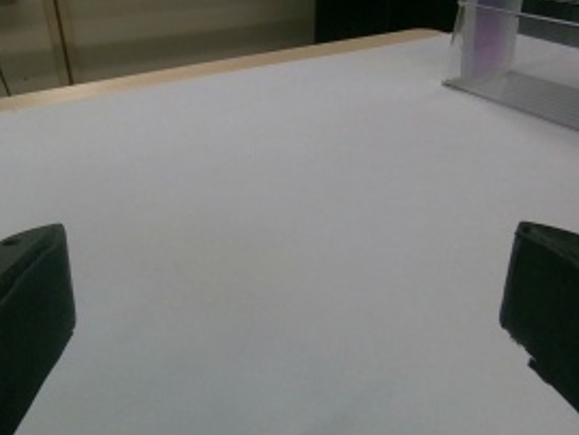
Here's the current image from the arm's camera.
Straight-line distance, the case seen at (498, 9) to the point at (403, 356)?
(A) 7 cm (B) 32 cm (C) 19 cm (D) 11 cm
B
the camera and the case seen at (498, 9) less than 93 cm apart?
(A) No (B) Yes
B
Give the depth of the point at (276, 171) relative to the camera.
(A) 30 cm (B) 21 cm
A
